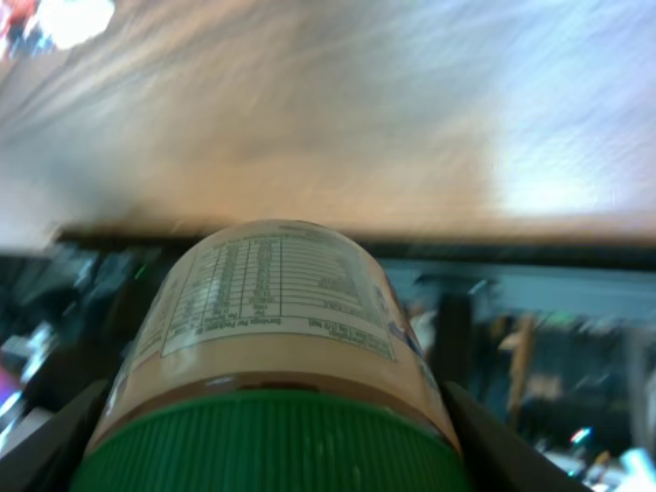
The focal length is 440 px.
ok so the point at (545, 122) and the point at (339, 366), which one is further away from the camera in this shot point at (545, 122)
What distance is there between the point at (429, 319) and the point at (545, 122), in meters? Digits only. 0.148
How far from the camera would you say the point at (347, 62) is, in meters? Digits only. 0.174
